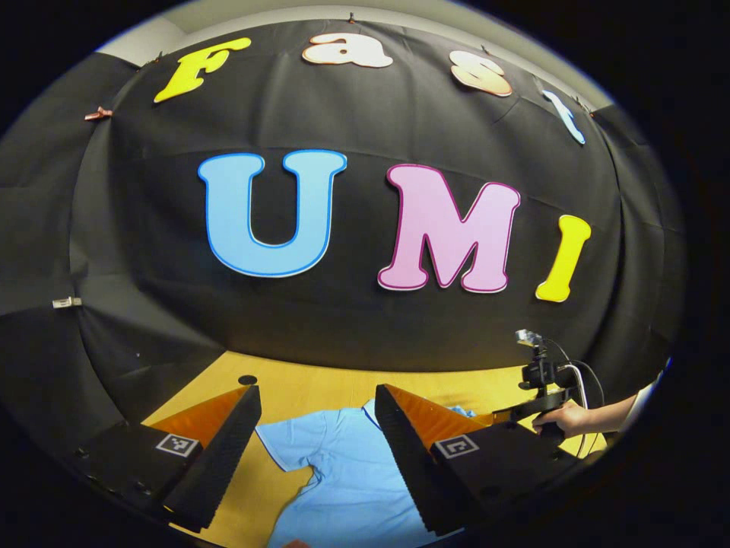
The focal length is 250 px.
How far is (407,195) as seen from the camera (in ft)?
1.596

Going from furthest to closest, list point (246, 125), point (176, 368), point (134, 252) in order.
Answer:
point (176, 368)
point (134, 252)
point (246, 125)

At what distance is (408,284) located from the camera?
55.5cm

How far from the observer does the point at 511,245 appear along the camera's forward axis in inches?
21.63

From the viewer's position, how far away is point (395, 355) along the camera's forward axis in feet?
2.115

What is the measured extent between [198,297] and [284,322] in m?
0.249

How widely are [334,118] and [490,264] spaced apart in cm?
52.3

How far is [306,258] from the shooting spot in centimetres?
51.3

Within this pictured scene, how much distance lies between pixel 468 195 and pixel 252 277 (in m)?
0.546

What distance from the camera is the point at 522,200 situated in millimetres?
513

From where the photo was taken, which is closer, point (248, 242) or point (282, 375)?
point (248, 242)

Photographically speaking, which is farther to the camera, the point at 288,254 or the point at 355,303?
the point at 355,303

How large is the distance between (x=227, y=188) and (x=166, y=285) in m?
0.365

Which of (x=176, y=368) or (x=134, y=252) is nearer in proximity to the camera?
(x=134, y=252)

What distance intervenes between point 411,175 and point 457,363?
2.003 ft

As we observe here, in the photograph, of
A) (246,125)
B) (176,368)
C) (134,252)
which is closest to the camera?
(246,125)

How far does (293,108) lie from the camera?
1.323ft

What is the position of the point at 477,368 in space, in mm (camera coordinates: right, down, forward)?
(387, 347, 701)

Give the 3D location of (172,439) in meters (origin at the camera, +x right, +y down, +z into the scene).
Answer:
(-0.069, 0.073, 0.049)

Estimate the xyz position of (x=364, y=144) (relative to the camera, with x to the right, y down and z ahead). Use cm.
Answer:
(1.0, -30.6, 44.8)

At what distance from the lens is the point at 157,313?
522mm

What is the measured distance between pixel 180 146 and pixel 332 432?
32.43 inches

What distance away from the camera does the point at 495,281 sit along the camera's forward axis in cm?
57.6
